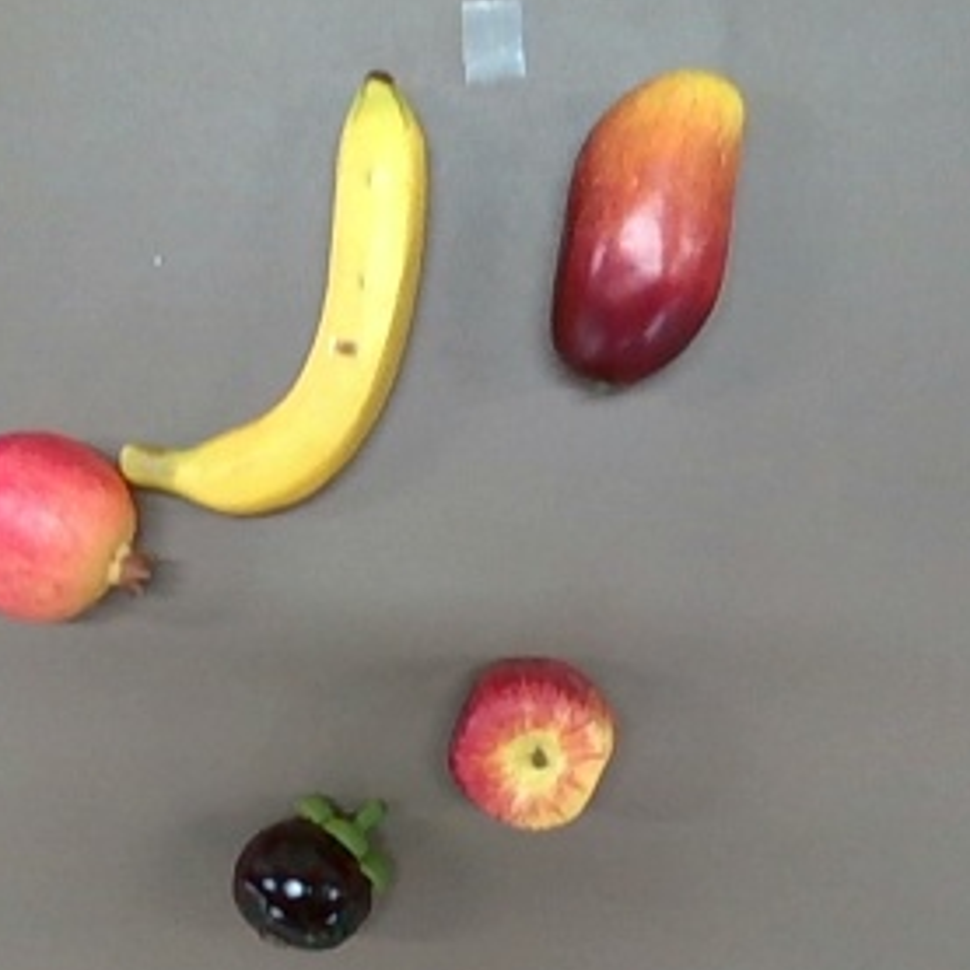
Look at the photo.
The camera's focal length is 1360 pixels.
The breadth of the apple at pixel (534, 733) is about 6.2 cm.
Measured point to point, the apple at pixel (534, 733) and the banana at pixel (278, 456) are 15.2 cm apart.
The camera sees the apple at pixel (534, 733) at a depth of 54.4 cm.
